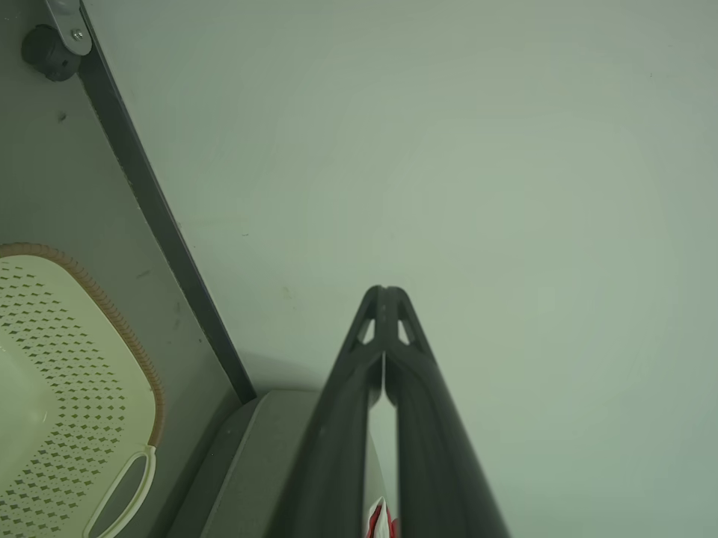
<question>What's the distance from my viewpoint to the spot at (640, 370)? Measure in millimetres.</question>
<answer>Approx. 664 millimetres.</answer>
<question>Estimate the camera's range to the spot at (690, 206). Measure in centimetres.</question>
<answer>Approx. 49.4 centimetres.</answer>
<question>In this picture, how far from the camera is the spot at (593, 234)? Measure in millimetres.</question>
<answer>Approx. 550 millimetres.</answer>
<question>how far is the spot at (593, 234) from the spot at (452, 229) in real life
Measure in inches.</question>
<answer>Approx. 8.8 inches.</answer>
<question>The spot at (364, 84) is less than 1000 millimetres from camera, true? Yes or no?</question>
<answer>Yes.</answer>
